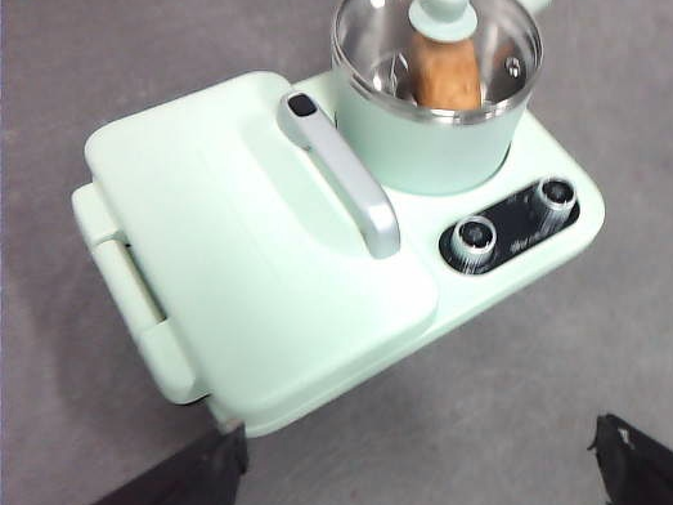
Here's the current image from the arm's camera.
The horizontal and vertical correction to target the silver handle @ (306, 126) is 8.0 cm to the left and 3.9 cm up.
Moving straight along its axis, the tool tip reaches the level of the knob @ (553, 197) after 36.2 cm.
The camera depth at the silver handle @ (306, 126) is 40.3 cm.
With the gripper as reference, the knob @ (553, 197) sits to the right.
